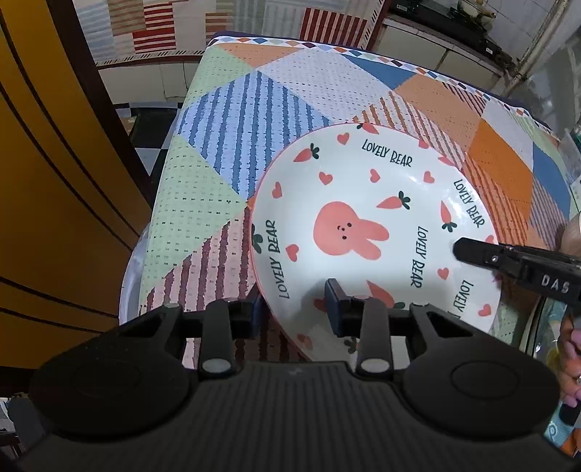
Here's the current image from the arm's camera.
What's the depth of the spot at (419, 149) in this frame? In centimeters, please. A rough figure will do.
Maybe 21 cm.
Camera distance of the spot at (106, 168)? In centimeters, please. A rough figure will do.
It's about 31 cm away.
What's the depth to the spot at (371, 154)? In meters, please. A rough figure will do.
0.22 m or so.
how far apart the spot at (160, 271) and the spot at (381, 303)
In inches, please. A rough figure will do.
Just about 6 in.
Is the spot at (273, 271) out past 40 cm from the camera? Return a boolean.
False
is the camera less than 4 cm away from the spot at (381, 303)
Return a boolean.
False
